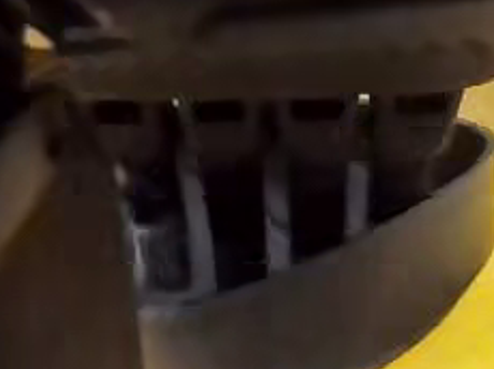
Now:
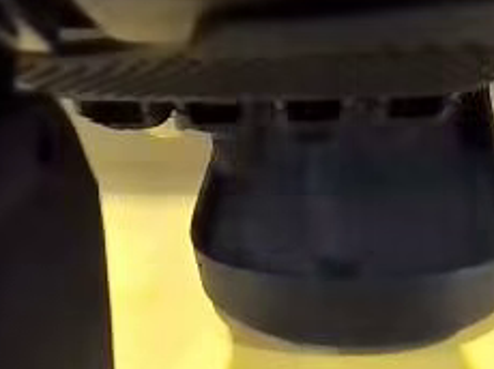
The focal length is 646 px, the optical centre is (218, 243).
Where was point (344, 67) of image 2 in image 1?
on the gripper
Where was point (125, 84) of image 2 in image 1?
on the gripper
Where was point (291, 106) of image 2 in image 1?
on the gripper
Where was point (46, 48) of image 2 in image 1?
on the gripper
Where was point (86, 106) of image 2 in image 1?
on the gripper
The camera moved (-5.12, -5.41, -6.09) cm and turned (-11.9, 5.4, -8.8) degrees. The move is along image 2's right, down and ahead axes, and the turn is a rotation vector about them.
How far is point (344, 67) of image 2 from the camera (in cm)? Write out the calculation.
Match in image 1: it moves with the camera, so can't triangulate
Estimated depth ≈ 6.4 cm
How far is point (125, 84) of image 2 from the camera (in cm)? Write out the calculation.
Match in image 1: it moves with the camera, so can't triangulate
Estimated depth ≈ 6.5 cm
